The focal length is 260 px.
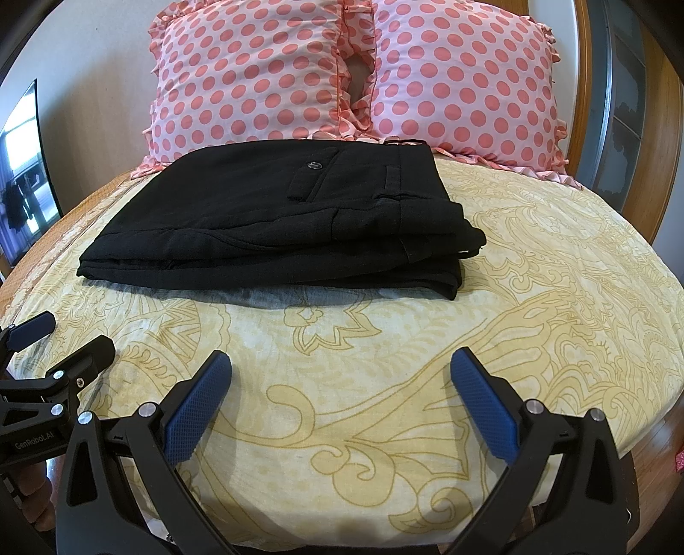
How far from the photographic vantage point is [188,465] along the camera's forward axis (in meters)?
0.073

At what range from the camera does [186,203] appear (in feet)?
0.697

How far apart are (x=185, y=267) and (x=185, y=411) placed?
9.3cm

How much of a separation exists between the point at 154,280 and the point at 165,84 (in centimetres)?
52.5

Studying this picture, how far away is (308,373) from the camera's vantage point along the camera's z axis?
0.358 ft

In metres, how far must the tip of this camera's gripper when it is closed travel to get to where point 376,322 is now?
0.021

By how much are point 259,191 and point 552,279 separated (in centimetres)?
23.8

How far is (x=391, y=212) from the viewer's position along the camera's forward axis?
12.6cm

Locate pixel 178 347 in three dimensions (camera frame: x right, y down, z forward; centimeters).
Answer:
(-8.7, 3.7, 11.7)

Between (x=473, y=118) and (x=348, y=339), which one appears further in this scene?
(x=473, y=118)

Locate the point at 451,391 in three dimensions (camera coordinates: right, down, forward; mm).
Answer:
(46, 48, 99)

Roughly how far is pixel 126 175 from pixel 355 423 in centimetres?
73.4

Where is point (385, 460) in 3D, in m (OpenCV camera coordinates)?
(0.016, 0.067, 0.080)

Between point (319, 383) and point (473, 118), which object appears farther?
point (473, 118)

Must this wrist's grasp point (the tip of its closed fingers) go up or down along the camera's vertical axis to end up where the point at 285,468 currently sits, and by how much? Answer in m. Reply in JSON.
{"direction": "down", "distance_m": 0.034}

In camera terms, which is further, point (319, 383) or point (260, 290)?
point (260, 290)

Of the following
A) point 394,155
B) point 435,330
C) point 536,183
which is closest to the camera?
point 435,330

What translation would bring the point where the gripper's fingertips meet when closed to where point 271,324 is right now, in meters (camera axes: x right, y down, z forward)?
(-0.037, -0.013, 0.001)

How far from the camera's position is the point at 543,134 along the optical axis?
12.49 inches

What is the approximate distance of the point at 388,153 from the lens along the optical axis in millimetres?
238

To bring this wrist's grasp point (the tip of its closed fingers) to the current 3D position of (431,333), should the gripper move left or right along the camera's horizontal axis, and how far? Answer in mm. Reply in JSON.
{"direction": "right", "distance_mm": 42}

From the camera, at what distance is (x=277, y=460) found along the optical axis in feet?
0.263

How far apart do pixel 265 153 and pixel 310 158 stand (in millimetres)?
68

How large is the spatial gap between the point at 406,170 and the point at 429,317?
137 mm

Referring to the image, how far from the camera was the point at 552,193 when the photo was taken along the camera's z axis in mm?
295

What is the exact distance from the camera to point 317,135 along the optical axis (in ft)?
1.248

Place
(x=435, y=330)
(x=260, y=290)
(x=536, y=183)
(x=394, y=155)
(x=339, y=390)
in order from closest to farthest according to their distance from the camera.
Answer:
1. (x=339, y=390)
2. (x=435, y=330)
3. (x=260, y=290)
4. (x=394, y=155)
5. (x=536, y=183)
